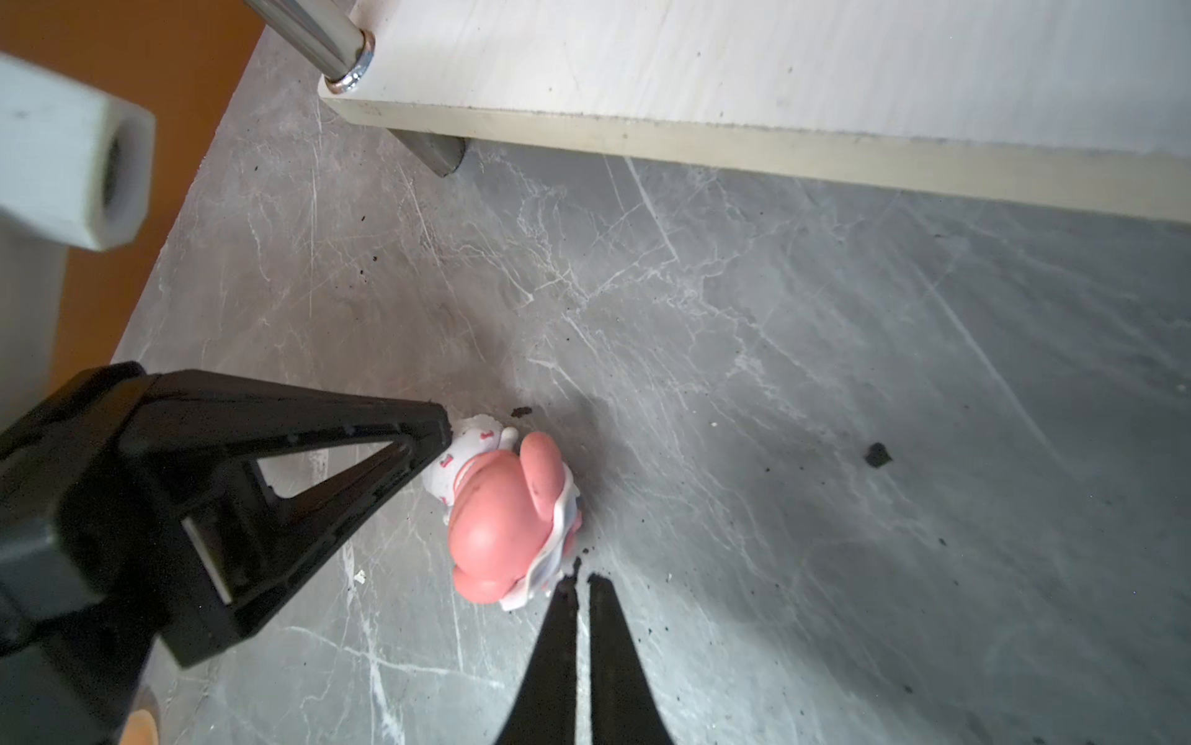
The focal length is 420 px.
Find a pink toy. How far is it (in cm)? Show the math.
Pixel: (510, 498)
Edge pixels: (448, 526), (575, 488)
Apparent size = sqrt((575 - 448)^2 + (526 - 488)^2) = 133 px
True size: about 4.3 cm
Depth = focal length * true size / apparent size = 420 * 4.3 / 133 = 13.6 cm
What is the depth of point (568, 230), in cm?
20.0
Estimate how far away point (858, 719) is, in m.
0.118
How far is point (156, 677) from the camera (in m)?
0.256
